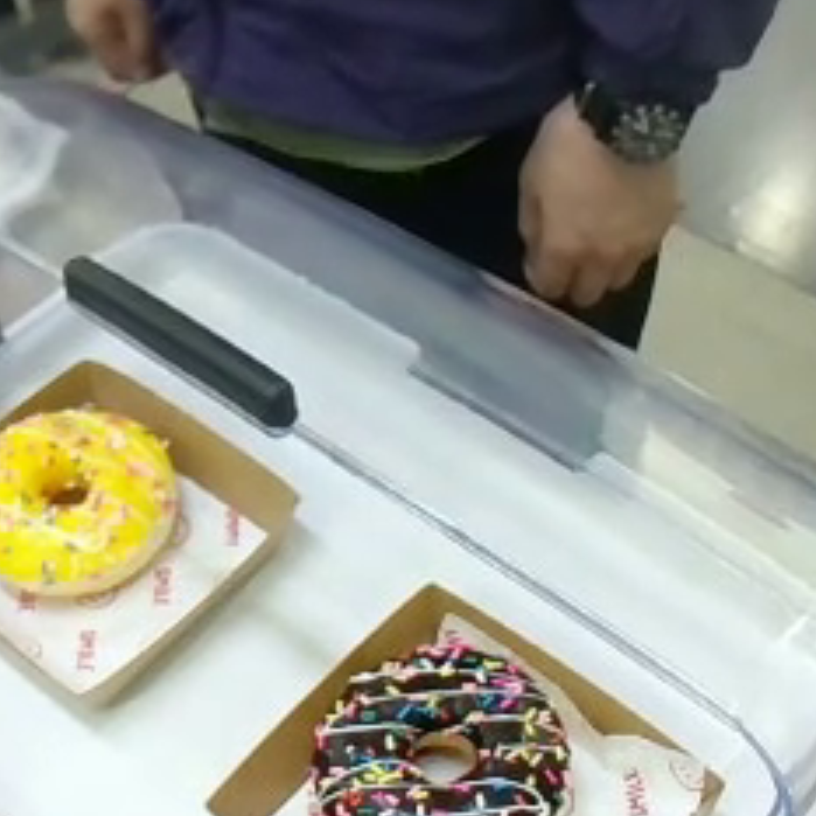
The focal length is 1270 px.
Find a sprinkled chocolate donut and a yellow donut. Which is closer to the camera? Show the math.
Sprinkled chocolate donut: pixel (453, 705), depth ≈ 45.4 cm
Yellow donut: pixel (71, 495), depth ≈ 55.9 cm
Depths: 45.4 < 55.9
Answer: sprinkled chocolate donut
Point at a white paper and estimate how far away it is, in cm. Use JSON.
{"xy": [639, 793], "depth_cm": 44.2}
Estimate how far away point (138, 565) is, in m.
0.54
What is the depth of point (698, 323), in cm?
169.0
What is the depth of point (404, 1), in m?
0.61
